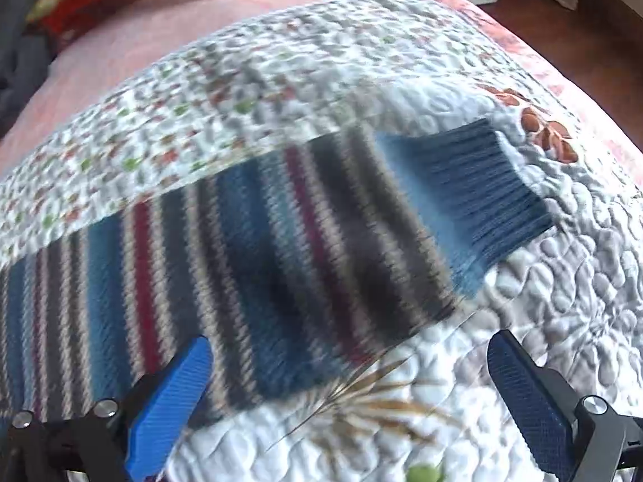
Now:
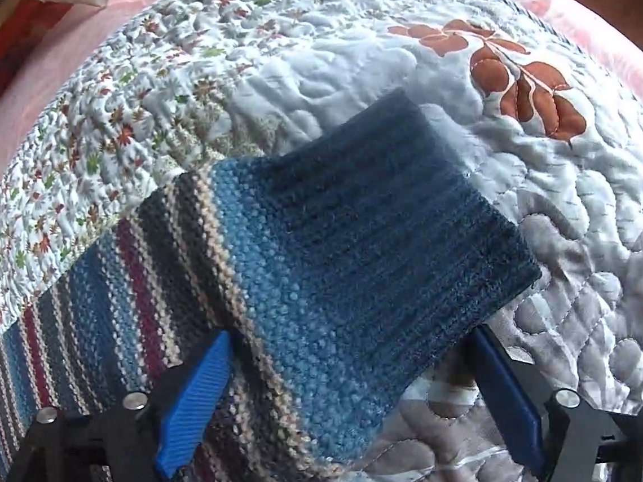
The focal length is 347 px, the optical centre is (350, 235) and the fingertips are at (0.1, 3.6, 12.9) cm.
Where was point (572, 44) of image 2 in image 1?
[575, 116]
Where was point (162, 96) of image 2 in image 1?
[327, 78]
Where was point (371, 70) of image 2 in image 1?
[469, 105]
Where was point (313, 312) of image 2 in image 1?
[441, 217]
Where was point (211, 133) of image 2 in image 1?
[367, 112]
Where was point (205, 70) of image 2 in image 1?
[362, 72]
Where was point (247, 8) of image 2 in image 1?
[377, 41]
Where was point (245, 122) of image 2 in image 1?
[392, 111]
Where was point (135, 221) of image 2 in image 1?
[302, 150]
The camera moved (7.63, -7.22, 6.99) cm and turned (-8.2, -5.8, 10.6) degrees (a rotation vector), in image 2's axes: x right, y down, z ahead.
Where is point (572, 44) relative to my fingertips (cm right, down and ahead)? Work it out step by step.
Same point in image 1: (575, 116)
Lens distortion: too large to triangulate
Depth by eye ≈ 14.1 cm
Right of the camera ≈ 12.3 cm
Down from the camera ≈ -10.6 cm
Offset = (right, down, depth) - fingertips = (12.3, -10.6, 14.1) - (0.1, 3.6, 12.9) = (12.2, -14.2, 1.2) cm
Between the fingers? no
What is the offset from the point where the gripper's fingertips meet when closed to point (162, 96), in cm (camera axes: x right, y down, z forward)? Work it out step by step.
Same point in image 1: (327, 78)
Lens distortion: too large to triangulate
Depth by eye ≈ 15.5 cm
Right of the camera ≈ -10.1 cm
Down from the camera ≈ -7.5 cm
Offset = (right, down, depth) - fingertips = (-10.1, -7.5, 15.5) - (0.1, 3.6, 12.9) = (-10.2, -11.1, 2.6) cm
Between the fingers? no
